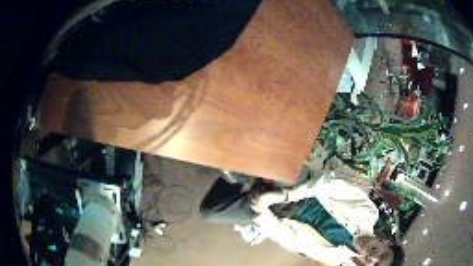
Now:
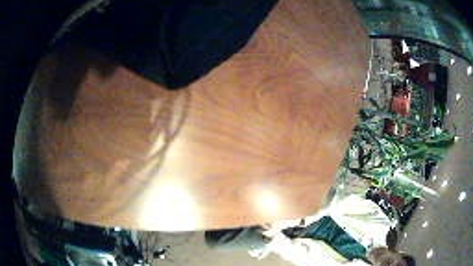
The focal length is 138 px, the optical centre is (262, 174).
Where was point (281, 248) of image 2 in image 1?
[270, 227]
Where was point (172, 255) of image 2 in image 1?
[171, 233]
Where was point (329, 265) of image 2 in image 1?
[316, 250]
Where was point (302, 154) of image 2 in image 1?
[271, 120]
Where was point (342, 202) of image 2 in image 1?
[328, 185]
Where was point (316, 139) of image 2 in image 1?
[285, 111]
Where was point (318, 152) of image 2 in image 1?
[288, 122]
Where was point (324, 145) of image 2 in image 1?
[293, 117]
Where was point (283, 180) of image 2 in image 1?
[255, 138]
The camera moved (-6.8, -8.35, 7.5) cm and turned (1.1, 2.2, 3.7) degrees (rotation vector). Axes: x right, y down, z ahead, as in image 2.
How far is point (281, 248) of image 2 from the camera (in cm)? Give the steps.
Match in image 1: (270, 227)
Lens distortion: too large to triangulate
Estimated depth ≈ 59.9 cm
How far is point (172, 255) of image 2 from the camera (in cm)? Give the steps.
Match in image 1: (171, 233)
Lens distortion: too large to triangulate
Estimated depth ≈ 99.9 cm
